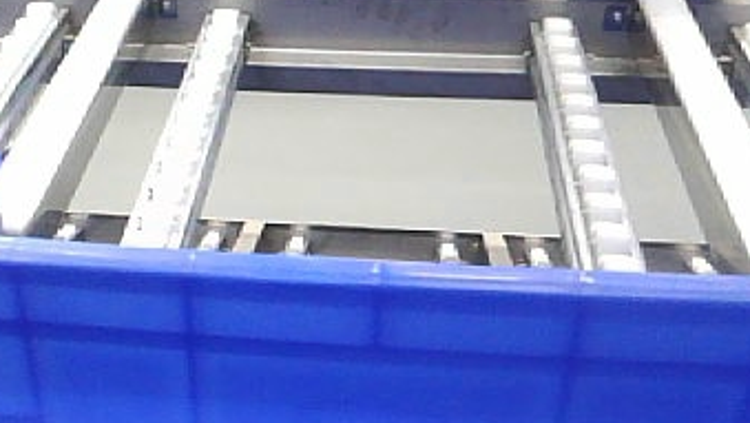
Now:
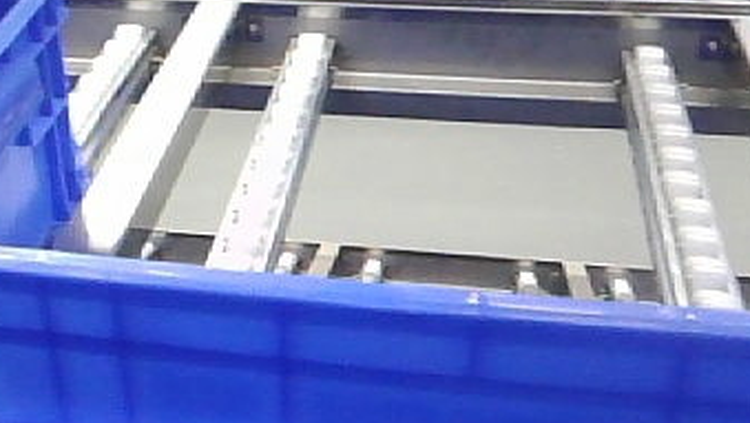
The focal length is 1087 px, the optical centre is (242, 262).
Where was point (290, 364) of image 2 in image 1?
[198, 339]
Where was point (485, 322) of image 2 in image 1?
[387, 290]
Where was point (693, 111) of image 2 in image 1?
[599, 81]
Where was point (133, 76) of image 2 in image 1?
[45, 55]
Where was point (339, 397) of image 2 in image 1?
[246, 371]
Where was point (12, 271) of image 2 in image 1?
out of view
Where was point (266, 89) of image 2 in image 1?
[180, 66]
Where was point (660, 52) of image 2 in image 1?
[567, 23]
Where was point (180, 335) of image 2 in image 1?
[83, 314]
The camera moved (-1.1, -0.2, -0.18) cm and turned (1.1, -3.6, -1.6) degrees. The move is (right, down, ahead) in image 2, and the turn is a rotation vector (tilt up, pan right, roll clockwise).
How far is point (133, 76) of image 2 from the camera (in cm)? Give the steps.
Match in image 1: (45, 55)
Lens distortion: small
With the camera's turn undone = (45, 55) rotated by (-1.1, 3.6, 1.6) degrees = (121, 74)
Parallax in x = 121 - 133 = -12 px
Pixels from centre = 121 - 242 = -121 px
Depth = (focal length · move right - pixels from centre · move ahead) / parallax = (1087 · (-1.1) - (-121) · (-0.18)) / (-12) = (-1195.7 - 21.78) / (-12) = -1217.48 / (-12) = 101.5 cm
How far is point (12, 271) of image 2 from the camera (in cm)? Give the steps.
Match in image 1: out of view, so can't triangulate
Depth by eye ≈ 41.4 cm
